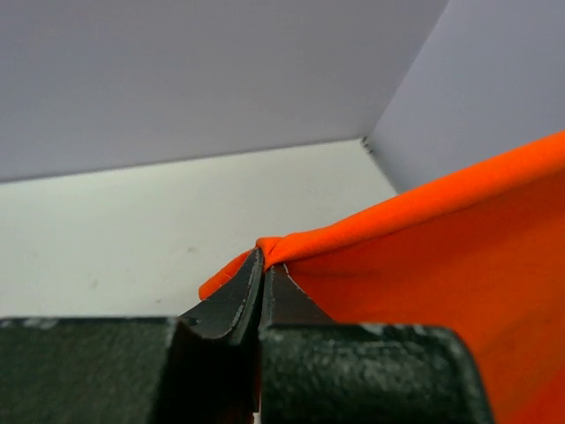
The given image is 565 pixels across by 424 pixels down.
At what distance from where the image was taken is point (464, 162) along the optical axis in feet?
2.926

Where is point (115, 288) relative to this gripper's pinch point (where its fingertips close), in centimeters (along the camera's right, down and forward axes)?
(-30.4, 11.8, 49.5)

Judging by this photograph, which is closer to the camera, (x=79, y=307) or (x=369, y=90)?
(x=79, y=307)

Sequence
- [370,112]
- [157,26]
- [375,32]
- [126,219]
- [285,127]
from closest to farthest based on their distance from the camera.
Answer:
[157,26], [126,219], [375,32], [285,127], [370,112]

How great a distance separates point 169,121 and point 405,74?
66.2 cm

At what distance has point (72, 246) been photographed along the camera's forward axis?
66.7cm

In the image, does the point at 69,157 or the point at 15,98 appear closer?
the point at 15,98

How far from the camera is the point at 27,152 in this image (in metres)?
0.692

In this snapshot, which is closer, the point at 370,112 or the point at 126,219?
the point at 126,219

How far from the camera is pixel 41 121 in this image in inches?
25.52

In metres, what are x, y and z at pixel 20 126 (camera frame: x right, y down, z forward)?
(-0.486, -0.167, 0.642)

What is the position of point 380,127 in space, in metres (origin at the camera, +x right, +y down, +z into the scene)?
(0.326, -0.290, 1.137)

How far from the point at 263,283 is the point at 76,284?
0.651m

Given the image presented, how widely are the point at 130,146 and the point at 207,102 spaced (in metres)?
0.203

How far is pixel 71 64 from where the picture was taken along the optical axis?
0.584 m

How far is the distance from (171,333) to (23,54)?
27.40 inches

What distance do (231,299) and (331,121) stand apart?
983 millimetres

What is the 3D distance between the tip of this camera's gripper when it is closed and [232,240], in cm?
61.9

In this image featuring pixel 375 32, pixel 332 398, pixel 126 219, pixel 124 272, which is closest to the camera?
pixel 332 398

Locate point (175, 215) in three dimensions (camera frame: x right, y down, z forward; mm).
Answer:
(-230, -2, 758)

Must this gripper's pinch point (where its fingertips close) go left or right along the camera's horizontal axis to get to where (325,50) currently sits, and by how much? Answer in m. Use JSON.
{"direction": "right", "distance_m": 0.106}

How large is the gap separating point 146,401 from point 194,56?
0.729 metres

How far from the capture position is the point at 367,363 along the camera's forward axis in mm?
31

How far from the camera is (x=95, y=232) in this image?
2.272 feet

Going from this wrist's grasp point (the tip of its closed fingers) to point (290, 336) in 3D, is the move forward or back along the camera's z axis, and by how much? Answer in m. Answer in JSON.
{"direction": "back", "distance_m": 0.117}

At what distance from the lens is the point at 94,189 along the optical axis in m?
0.744

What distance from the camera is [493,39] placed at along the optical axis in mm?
767
